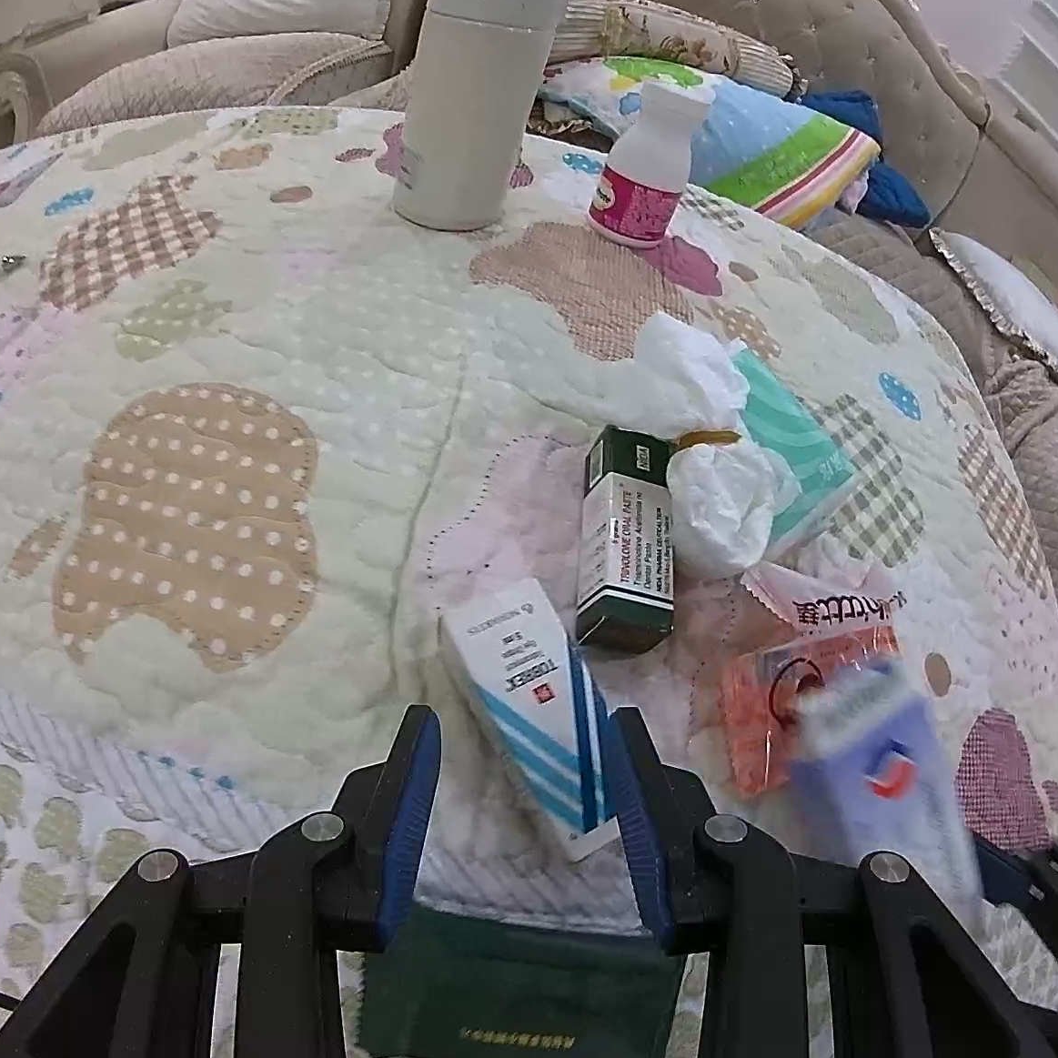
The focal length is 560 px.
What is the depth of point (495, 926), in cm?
12.6
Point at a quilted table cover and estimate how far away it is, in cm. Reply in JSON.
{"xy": [146, 511], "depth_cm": 16.0}
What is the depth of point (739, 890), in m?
0.064
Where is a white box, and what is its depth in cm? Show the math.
Position in the image: (530, 692)
Opposite edges: (477, 596), (614, 840)
Size in the image = sqrt((614 - 477)^2 + (840 - 596)^2) = 280 px
Physical size: about 7.1 cm
Depth = focal length * physical size / size in the image = 560 * 7.1 / 280 = 14.2 cm
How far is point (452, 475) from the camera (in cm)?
19.2
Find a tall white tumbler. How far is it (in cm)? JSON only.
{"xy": [449, 175], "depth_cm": 22.7}
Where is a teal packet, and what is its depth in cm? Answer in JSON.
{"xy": [465, 992], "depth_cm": 11.5}
